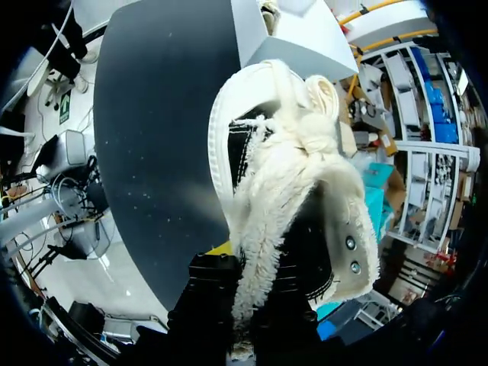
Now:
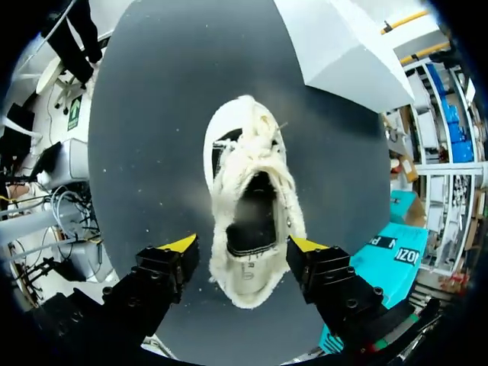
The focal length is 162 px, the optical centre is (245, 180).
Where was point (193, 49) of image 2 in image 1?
[158, 55]
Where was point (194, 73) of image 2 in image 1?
[159, 74]
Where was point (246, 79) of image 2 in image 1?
[194, 73]
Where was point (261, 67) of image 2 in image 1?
[206, 62]
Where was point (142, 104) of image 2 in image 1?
[128, 99]
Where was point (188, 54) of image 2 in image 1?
[155, 60]
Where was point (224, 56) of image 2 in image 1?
[180, 58]
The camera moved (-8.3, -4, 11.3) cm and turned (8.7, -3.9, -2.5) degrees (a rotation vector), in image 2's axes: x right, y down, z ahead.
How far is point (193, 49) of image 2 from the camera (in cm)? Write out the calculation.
In image 1: (158, 55)
Lens distortion: too large to triangulate
Estimated depth ≈ 18.5 cm
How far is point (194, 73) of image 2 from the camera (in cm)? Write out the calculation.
In image 1: (159, 74)
Lens distortion: too large to triangulate
Estimated depth ≈ 18.9 cm
